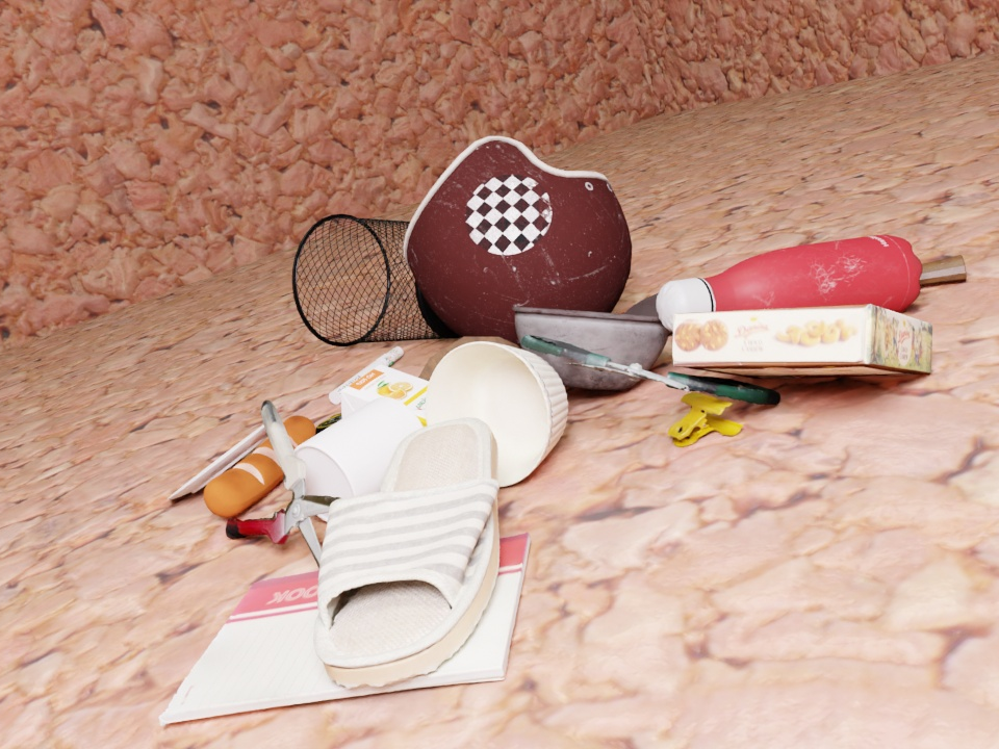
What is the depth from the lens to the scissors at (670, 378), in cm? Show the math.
Edges: (520, 342), (780, 401)
Actual size parallel to the image plane: about 20.7 cm
Size in the image = sqrt((780 - 520)^2 + (401 - 342)^2) = 267 px
Focal length: about 950 px
Depth = focal length * actual size / size in the image = 950 * 20.7 / 267 = 73.7 cm
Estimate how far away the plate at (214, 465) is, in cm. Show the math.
Edges: (171, 501), (265, 430)
Actual size parallel to the image plane: about 11.6 cm
Size in the image = sqrt((265 - 171)^2 + (501 - 430)^2) = 118 px
Depth = focal length * actual size / size in the image = 950 * 11.6 / 118 = 93.4 cm
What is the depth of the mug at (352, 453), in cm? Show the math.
Edges: (306, 492), (422, 419)
Actual size parallel to the image plane: about 11.5 cm
Size in the image = sqrt((422 - 306)^2 + (492 - 419)^2) = 137 px
Depth = focal length * actual size / size in the image = 950 * 11.5 / 137 = 79.7 cm
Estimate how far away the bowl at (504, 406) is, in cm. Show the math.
Edges: (442, 356), (552, 449)
Actual size parallel to the image plane: about 11.5 cm
Size in the image = sqrt((552 - 442)^2 + (449 - 356)^2) = 144 px
Depth = focal length * actual size / size in the image = 950 * 11.5 / 144 = 75.9 cm
